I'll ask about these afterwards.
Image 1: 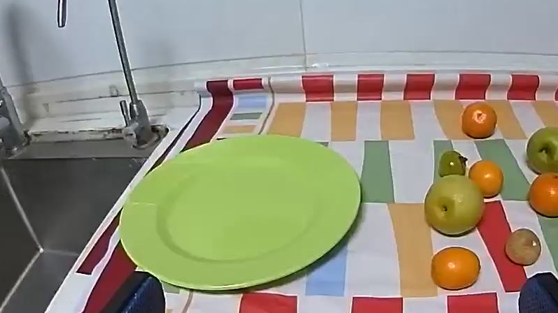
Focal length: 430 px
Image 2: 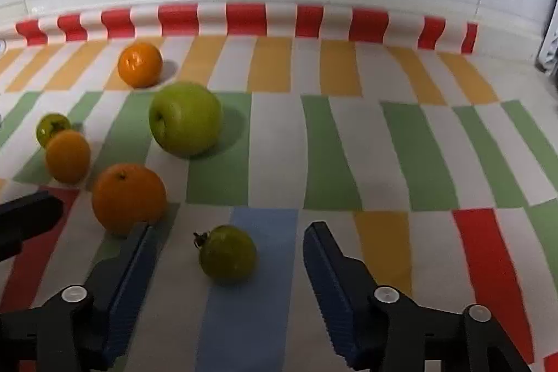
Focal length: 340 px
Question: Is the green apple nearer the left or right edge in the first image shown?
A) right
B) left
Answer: A) right

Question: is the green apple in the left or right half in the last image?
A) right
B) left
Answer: B) left

